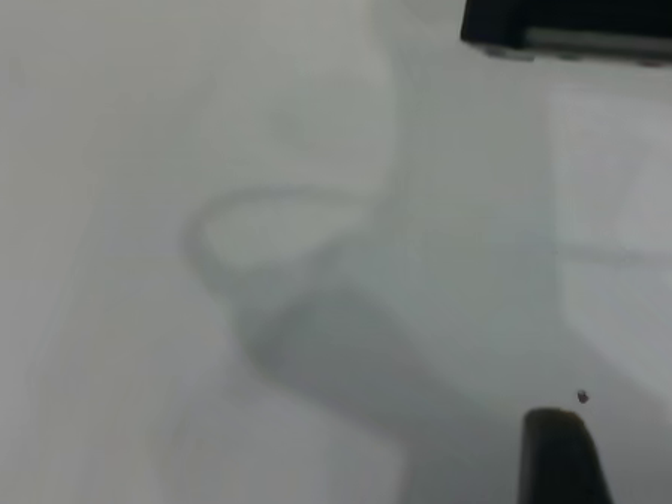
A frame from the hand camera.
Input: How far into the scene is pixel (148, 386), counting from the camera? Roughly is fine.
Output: Approximately 29 centimeters
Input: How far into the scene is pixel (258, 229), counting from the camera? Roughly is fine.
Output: Approximately 32 centimeters
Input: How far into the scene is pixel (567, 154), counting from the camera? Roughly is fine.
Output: Approximately 35 centimeters
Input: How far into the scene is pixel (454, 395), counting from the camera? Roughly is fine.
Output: Approximately 30 centimeters
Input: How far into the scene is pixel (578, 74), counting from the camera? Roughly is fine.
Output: Approximately 37 centimeters
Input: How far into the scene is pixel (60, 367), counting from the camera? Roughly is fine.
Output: Approximately 29 centimeters
